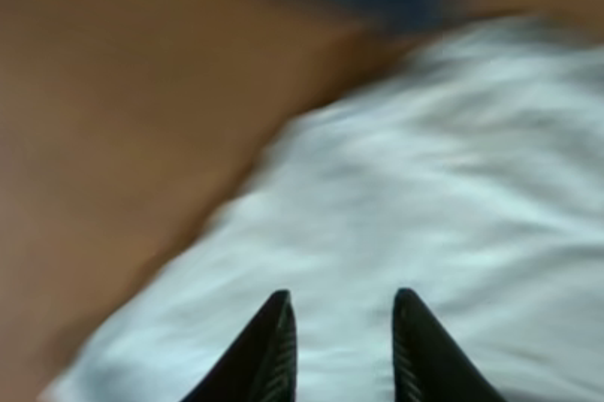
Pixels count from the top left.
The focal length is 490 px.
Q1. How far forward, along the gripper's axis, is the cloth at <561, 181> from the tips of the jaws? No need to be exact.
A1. Roughly 0.19 m ahead of the tips.

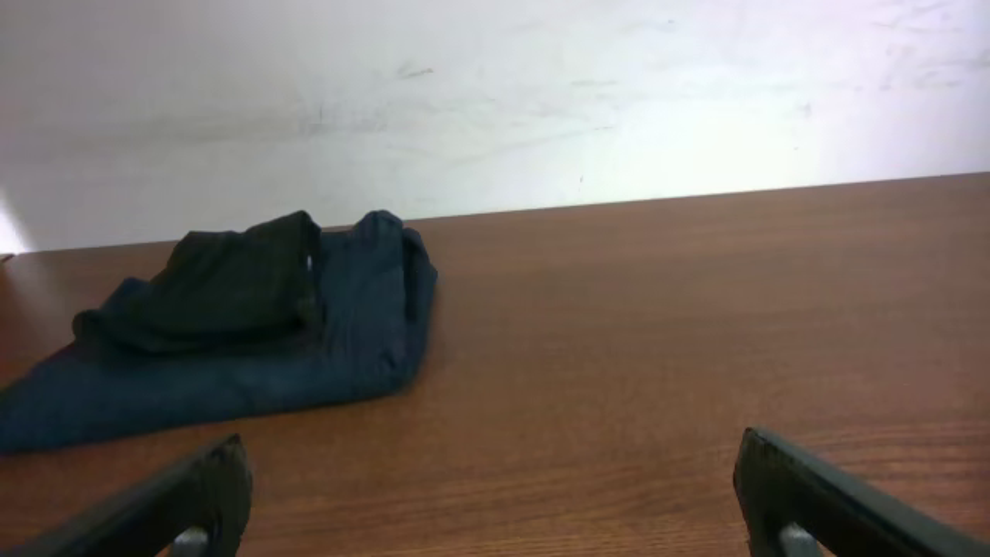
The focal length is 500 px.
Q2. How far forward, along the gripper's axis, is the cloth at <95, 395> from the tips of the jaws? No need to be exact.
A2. Roughly 0.18 m ahead of the tips.

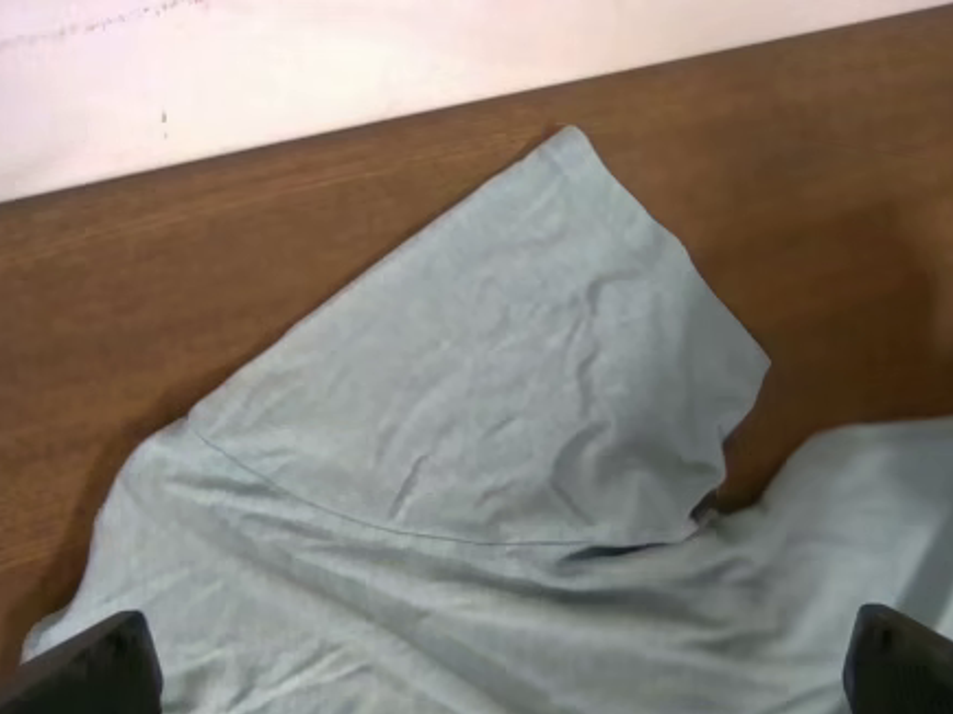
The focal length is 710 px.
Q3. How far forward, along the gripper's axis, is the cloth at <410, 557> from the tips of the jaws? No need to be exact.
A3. Roughly 0.17 m ahead of the tips.

